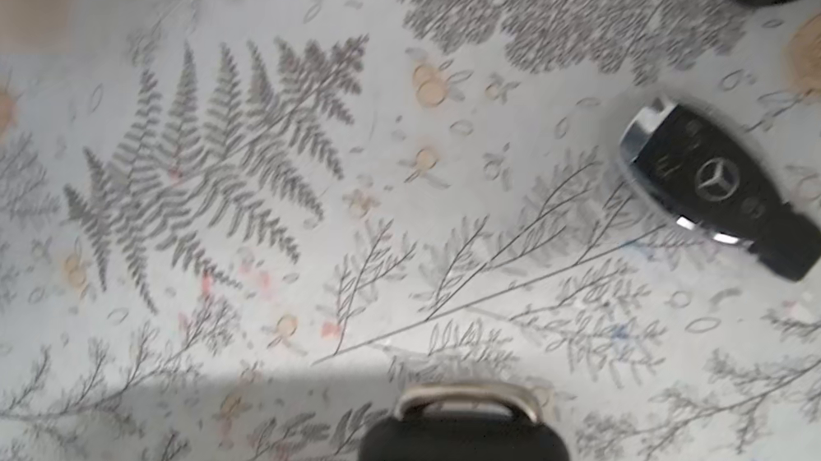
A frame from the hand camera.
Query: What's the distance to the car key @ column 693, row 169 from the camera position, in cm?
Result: 18.6 cm.
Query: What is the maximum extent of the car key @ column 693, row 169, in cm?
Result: 7.4 cm.
